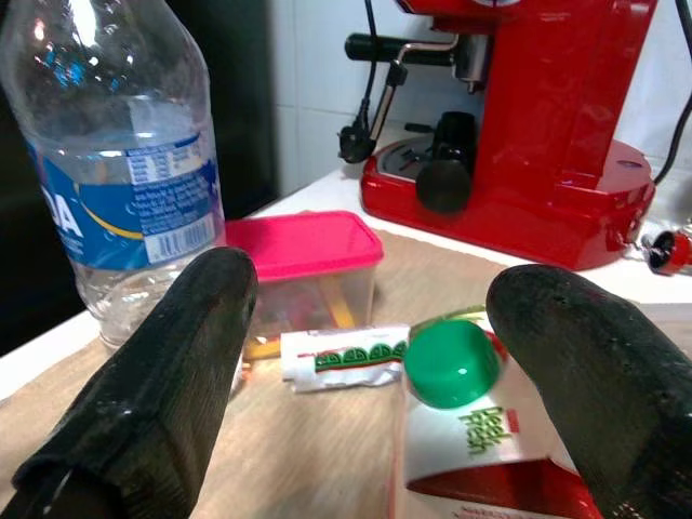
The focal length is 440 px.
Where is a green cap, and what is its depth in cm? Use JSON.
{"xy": [450, 359], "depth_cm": 13.3}
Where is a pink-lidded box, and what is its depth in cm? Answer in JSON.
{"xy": [316, 260], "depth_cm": 23.3}
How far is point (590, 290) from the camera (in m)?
0.077
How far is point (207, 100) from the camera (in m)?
0.158
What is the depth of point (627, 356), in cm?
6.2
